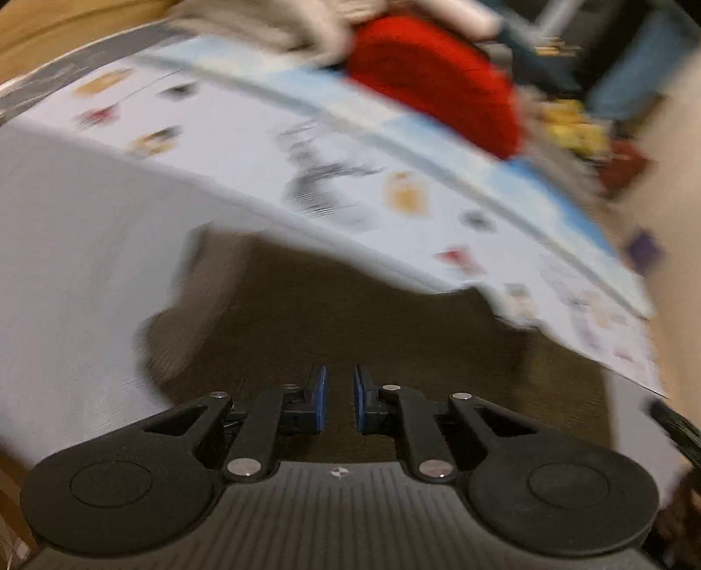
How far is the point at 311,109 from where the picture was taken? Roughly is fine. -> 0.57 meters
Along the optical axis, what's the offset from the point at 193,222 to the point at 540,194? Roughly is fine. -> 0.55 meters
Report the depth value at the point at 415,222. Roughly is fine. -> 0.48 meters
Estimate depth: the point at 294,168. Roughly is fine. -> 0.44 meters
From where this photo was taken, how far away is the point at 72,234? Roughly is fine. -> 0.24 meters
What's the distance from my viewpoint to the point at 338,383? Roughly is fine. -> 0.25 meters
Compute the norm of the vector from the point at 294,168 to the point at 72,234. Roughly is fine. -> 0.31 meters
